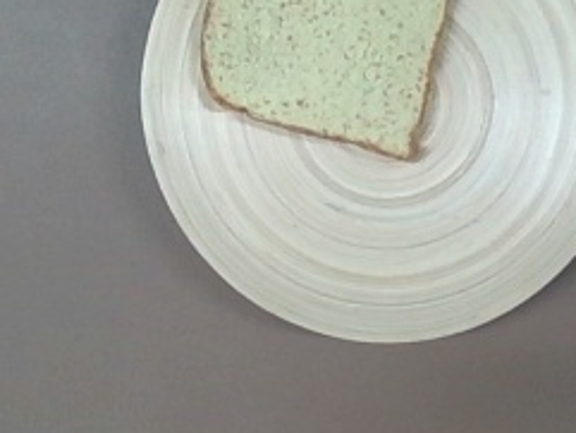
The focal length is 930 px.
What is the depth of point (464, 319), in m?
0.60
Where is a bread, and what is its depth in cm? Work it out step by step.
Position in the image: (323, 39)
Endpoints: (207, 14), (433, 67)
Size in pixels = √((433 − 207)² + (67 − 14)²) = 232 px
Actual size ≈ 14.1 cm
Depth = focal length × actual size ÷ size in pixels = 930 × 14.1 ÷ 232 = 56.5 cm
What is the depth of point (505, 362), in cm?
63.4
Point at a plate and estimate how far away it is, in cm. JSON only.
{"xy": [354, 242], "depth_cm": 60.7}
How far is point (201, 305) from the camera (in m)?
0.64
